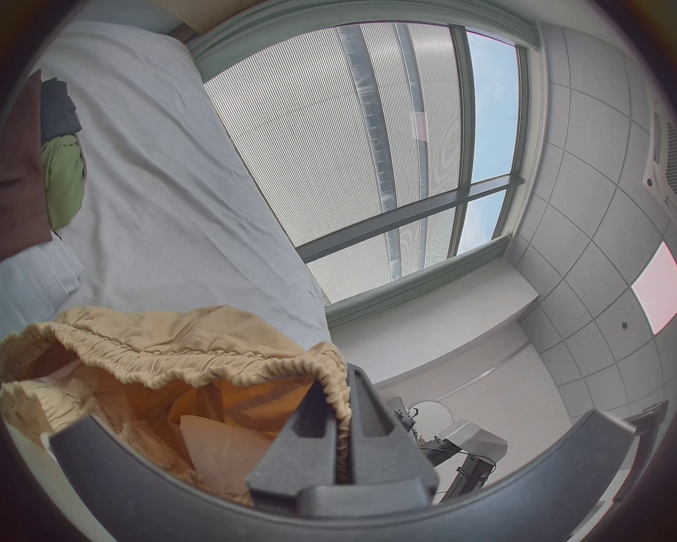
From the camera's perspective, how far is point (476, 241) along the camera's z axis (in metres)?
1.970

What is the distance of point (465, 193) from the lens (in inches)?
56.16

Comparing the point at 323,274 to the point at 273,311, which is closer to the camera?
the point at 273,311

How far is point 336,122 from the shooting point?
3.015 feet

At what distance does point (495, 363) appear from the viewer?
1.857 metres

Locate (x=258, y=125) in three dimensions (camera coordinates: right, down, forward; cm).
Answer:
(-45.1, -83.7, 81.7)

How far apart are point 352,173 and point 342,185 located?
4.48 inches

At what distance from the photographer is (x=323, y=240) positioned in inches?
59.35

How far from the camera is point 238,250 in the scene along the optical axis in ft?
1.798

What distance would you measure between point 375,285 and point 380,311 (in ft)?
1.175

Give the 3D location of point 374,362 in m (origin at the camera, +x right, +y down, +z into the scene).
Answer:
(0.395, 0.983, 1.835)

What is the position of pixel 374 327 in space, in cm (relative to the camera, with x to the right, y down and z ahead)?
(43.7, 65.5, 207.4)

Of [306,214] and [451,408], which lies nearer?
[306,214]

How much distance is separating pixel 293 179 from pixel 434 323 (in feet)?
6.623

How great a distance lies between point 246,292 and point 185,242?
23.1 centimetres

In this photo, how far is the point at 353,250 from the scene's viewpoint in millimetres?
1574

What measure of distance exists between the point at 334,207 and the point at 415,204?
73.9 centimetres

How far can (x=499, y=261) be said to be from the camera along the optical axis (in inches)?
81.58

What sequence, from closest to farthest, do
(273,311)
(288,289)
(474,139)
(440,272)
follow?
(273,311), (288,289), (474,139), (440,272)

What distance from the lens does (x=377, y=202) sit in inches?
55.67

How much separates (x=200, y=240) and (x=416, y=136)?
4.784 ft

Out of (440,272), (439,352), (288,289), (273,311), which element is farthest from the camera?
(440,272)
